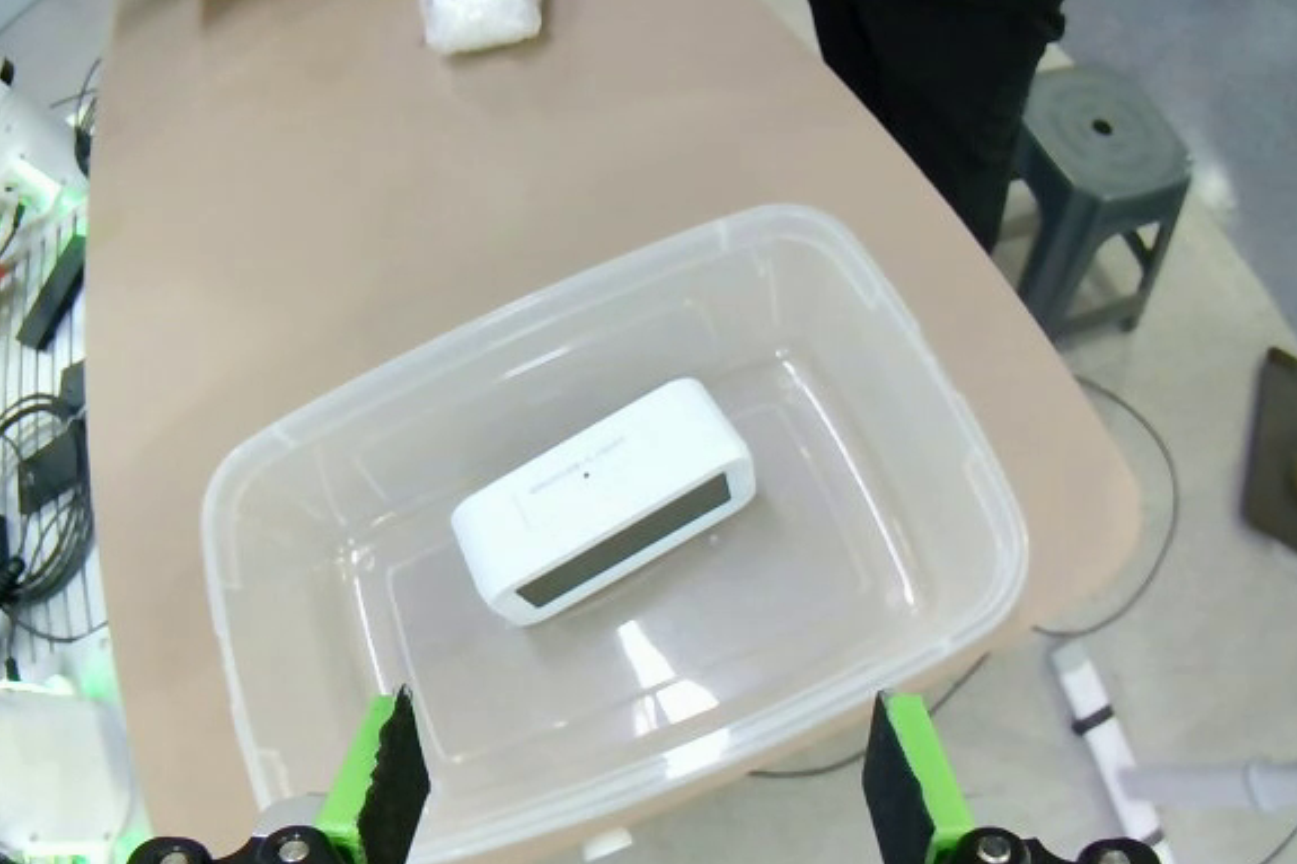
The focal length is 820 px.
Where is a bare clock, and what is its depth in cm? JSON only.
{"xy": [603, 499], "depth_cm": 35.1}
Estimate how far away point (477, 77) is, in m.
0.569
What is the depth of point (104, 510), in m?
0.506
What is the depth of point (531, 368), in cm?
38.8
